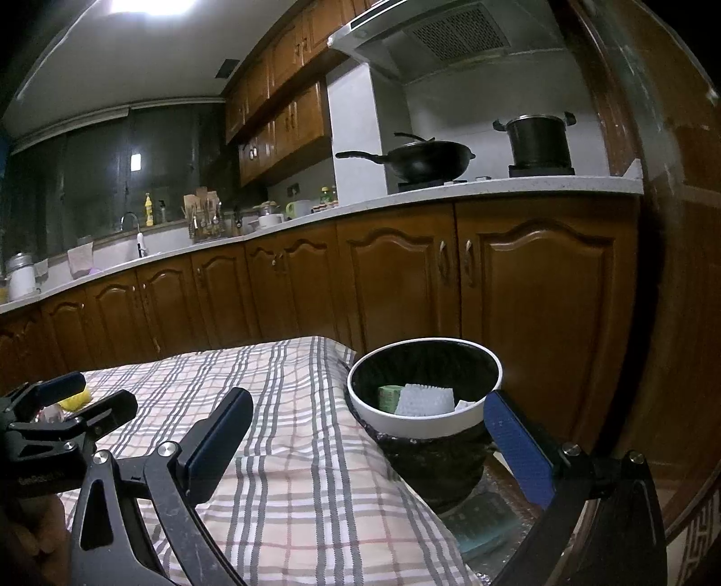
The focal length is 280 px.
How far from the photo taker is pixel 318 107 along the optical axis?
118.9 cm

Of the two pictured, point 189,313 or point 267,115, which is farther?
point 267,115

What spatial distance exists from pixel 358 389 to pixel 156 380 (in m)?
0.409

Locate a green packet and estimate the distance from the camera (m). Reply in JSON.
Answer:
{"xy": [389, 398], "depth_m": 0.387}

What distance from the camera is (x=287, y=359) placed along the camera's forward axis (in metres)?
0.477

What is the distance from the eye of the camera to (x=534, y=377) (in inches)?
23.47

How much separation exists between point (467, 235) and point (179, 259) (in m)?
1.469

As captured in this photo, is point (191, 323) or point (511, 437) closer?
point (511, 437)

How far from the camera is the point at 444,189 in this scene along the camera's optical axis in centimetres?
60.9

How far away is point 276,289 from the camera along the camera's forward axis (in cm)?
139.6

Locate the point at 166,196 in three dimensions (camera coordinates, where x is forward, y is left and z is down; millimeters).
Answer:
(1599, 1534, -871)

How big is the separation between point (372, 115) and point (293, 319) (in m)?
1.059

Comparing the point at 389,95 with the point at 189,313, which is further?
the point at 189,313

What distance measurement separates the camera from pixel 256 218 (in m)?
1.871

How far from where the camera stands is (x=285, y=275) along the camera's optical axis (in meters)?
1.285

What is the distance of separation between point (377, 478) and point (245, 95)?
237.6cm

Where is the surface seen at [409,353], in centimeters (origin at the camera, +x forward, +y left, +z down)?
(44.0, -7.0, 6.9)

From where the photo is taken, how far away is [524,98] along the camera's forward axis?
760mm
